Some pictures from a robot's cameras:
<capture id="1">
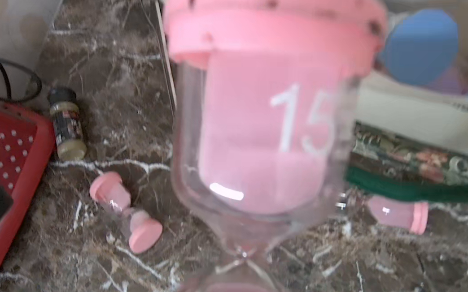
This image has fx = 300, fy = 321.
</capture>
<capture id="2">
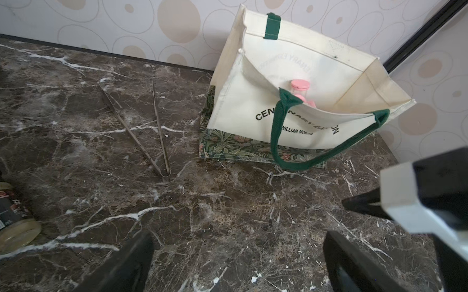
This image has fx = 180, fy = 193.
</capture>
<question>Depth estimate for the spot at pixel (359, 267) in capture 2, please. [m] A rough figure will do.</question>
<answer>0.07 metres</answer>
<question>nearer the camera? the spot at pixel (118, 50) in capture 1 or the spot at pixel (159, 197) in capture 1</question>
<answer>The spot at pixel (159, 197) in capture 1</answer>
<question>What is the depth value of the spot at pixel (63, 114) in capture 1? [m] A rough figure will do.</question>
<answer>0.45 metres</answer>
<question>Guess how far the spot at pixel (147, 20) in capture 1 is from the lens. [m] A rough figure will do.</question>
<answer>0.49 metres</answer>
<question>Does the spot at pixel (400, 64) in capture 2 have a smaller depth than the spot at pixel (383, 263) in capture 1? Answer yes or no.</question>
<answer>No</answer>
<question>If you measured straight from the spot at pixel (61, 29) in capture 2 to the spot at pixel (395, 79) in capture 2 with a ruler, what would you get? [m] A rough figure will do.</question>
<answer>1.05 metres</answer>
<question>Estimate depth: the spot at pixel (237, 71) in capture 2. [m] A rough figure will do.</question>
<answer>0.23 metres</answer>
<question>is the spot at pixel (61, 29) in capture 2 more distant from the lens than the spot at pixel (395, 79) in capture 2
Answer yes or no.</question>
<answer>No</answer>
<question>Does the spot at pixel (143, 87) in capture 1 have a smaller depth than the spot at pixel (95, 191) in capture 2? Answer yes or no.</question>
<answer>No</answer>
